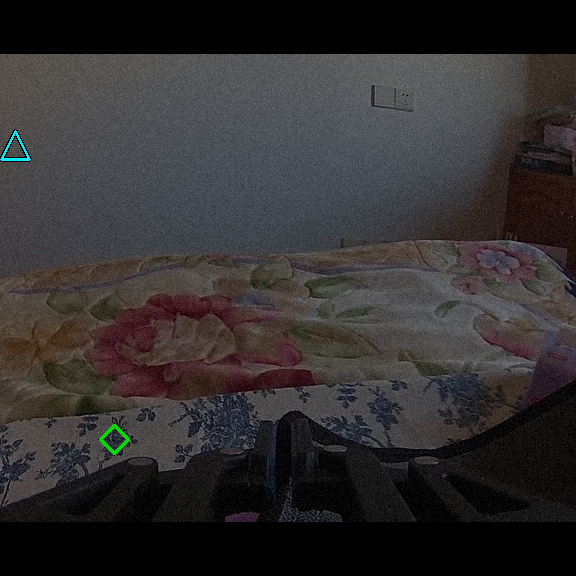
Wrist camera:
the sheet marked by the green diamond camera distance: 30 cm
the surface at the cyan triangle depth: 122 cm
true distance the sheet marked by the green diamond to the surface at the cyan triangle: 141 cm
